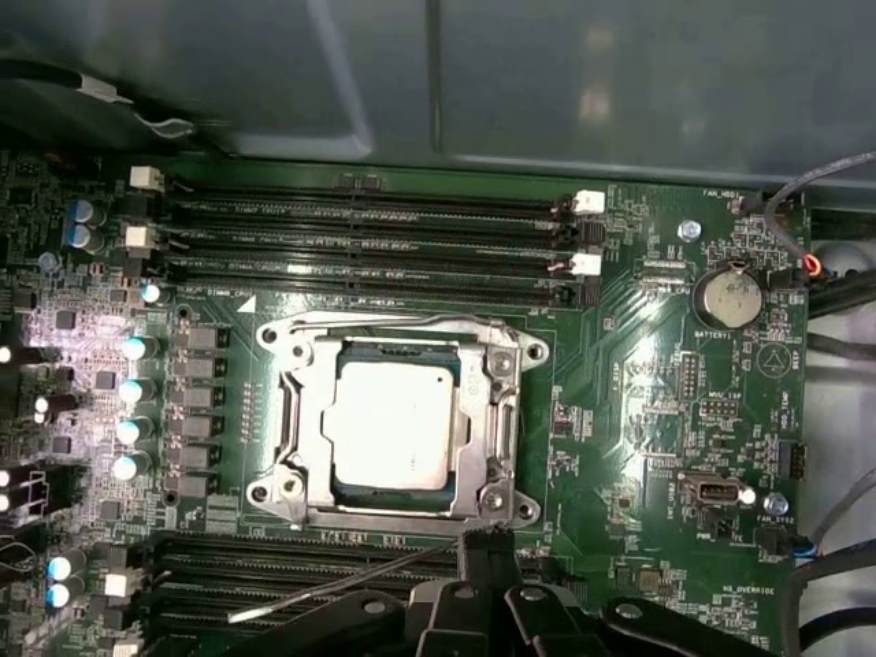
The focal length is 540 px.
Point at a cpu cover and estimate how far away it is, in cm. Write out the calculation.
Location: (490, 412)
Endpoints: (278, 418), (517, 428)
Apparent size = sqrt((517 - 278)^2 + (428 - 418)^2) = 239 px
True size: about 8.2 cm
Depth = focal length * true size / apparent size = 540 * 8.2 / 239 = 18.5 cm
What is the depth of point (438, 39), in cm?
11.6
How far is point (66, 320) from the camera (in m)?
0.19
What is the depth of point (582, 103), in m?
0.14
